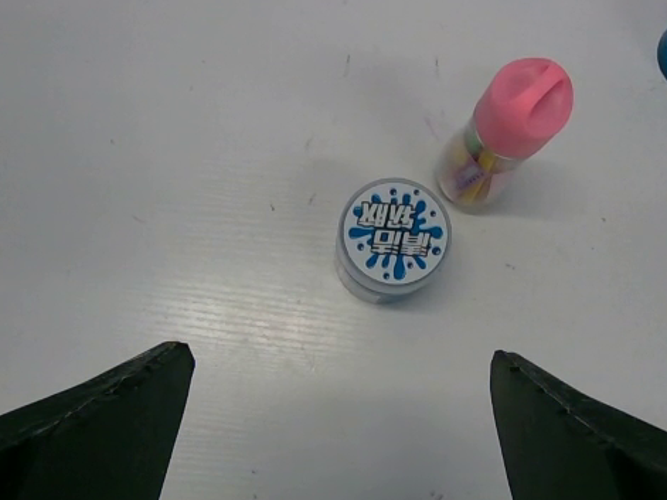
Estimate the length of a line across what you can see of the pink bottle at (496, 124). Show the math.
Physical size: about 3.7 cm
Edges: (476, 105), (529, 156)
Size in the image = sqrt((529 - 476)^2 + (156 - 105)^2) = 74 px
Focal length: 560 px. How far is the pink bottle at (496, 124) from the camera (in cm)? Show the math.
Distance = focal length * physical size / size in the image = 560 * 3.7 / 74 = 28.0 cm
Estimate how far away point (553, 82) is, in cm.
25.7
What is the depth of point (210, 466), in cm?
35.0
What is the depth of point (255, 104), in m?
0.384
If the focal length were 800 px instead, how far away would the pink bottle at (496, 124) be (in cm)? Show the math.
Distance = focal length * physical size / size in the image = 800 * 3.7 / 74 = 40.0 cm
